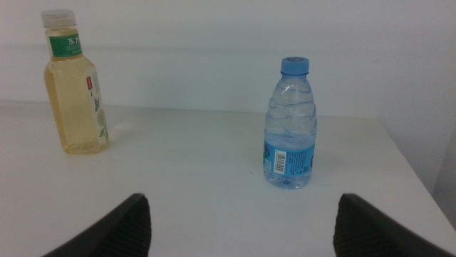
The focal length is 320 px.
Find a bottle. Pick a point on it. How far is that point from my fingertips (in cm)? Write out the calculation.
Where the fingertips would meet: at (243, 217), depth ≈ 11.9 cm
Bottle: at (290, 127), depth ≈ 38.2 cm
Forward = object depth - fingertip depth = 38.2 - 11.9 = 26.3 cm
Right of the fingertips ≈ 7.2 cm
Down from the fingertips ≈ -3.5 cm
Straight-line distance = √(forward² + right² + down²) = √(26.3² + 7.2² + (-3.5)²) = 27.5 cm
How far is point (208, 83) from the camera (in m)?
0.633
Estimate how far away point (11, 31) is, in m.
0.633
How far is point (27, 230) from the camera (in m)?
0.351
